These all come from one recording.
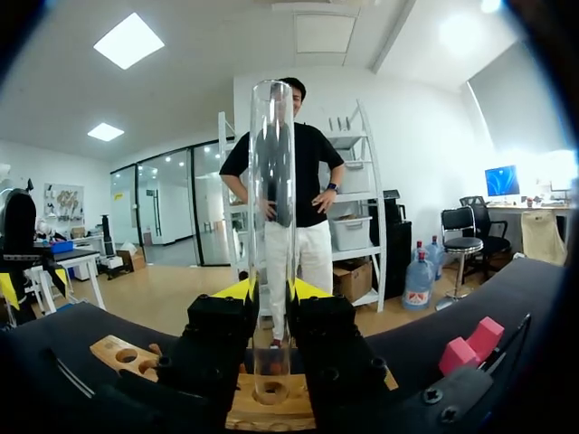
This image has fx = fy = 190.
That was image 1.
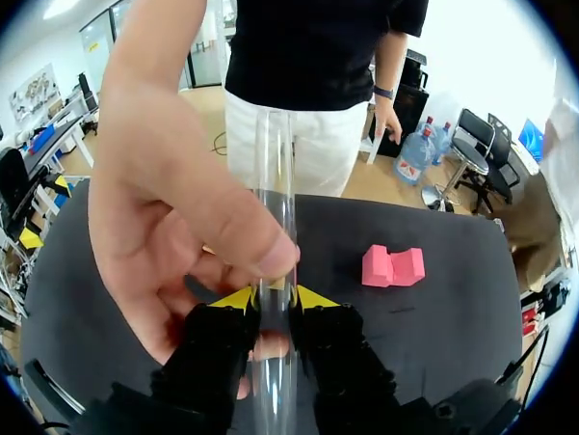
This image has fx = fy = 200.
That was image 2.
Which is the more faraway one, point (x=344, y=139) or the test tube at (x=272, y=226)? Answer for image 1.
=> point (x=344, y=139)
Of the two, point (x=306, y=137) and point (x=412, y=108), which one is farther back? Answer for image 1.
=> point (x=412, y=108)
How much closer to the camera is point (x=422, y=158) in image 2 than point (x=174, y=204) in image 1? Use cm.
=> 235.5
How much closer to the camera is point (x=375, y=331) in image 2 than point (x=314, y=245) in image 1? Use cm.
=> 75.6
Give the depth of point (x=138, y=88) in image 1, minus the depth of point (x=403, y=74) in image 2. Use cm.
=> 49.9
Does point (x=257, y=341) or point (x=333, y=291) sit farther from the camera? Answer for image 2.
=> point (x=333, y=291)
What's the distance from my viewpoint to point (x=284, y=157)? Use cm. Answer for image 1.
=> 9.9
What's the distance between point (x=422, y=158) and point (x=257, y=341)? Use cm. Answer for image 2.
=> 160.3
